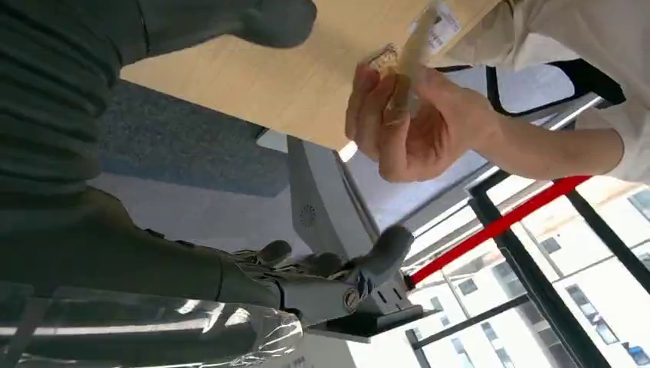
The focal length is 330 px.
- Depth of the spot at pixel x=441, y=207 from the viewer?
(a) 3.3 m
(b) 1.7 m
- (a) 3.3 m
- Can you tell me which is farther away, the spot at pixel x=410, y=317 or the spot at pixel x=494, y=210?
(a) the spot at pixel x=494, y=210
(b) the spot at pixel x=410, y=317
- (a) the spot at pixel x=494, y=210
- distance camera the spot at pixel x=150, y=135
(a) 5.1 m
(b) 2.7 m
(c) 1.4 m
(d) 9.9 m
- (c) 1.4 m
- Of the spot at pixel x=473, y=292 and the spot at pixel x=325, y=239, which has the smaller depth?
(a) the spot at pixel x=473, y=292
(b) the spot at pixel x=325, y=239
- (b) the spot at pixel x=325, y=239
